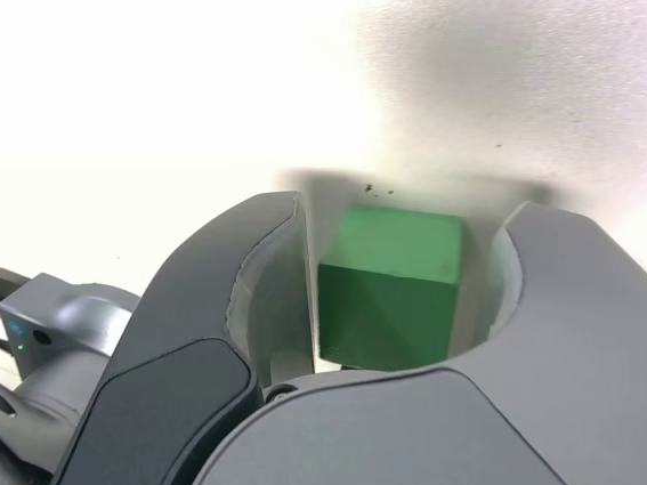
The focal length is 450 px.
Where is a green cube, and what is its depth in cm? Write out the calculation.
Location: (389, 267)
Endpoints: (318, 282), (456, 297)
Size in pixels = √((456 − 318)² + (297 − 282)²) = 139 px
Actual size ≈ 3.7 cm
Depth = focal length × actual size / size in pixels = 450 × 3.7 / 139 = 12.0 cm
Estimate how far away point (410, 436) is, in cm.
5.4
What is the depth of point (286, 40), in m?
0.140
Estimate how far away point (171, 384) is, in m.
0.068
